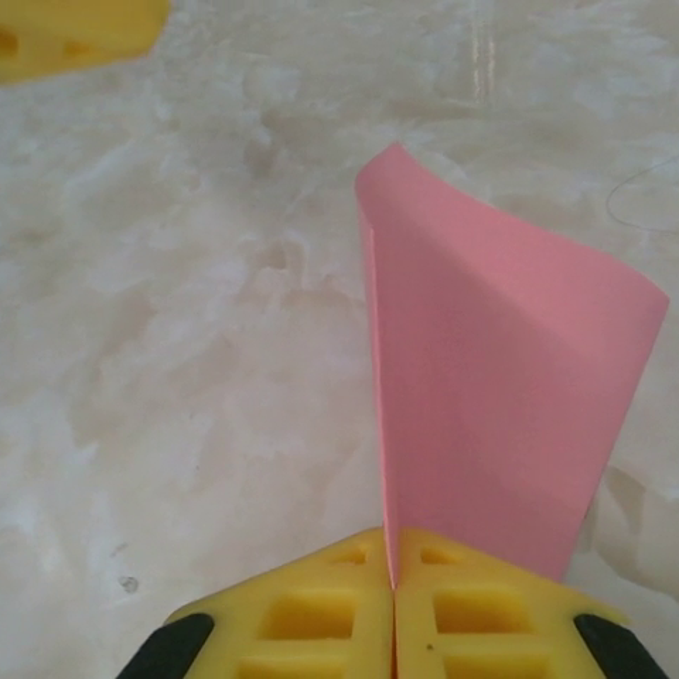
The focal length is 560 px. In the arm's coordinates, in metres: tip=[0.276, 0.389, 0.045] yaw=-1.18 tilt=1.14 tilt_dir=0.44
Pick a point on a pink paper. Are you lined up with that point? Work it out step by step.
Pink paper: pixel (515, 333)
Spot straight below the gripper: (415, 607)
Offset right in the image ~ 0.031 m
Offset up in the image ~ 0.070 m
Image right, in the arm's axes = (cos(yaw), sin(yaw)) = (cos(-1.18), sin(-1.18)) = (0.381, -0.925)
Image up, in the arm's axes = (-sin(yaw), cos(yaw)) = (0.925, 0.381)
Move = offset right * image right + offset up * image up = 0.031 * (0.381, -0.925) + 0.070 * (0.925, 0.381) = (0.077, -0.002) m
Target = tip + move = (0.276, 0.389) + (0.077, -0.002) = (0.353, 0.387) m
Length of the move = sqrt(0.077**2 + (-0.002)**2) = 0.077 m
Lined up (within 0.02 m)? 0.077 >= 0.02, so no
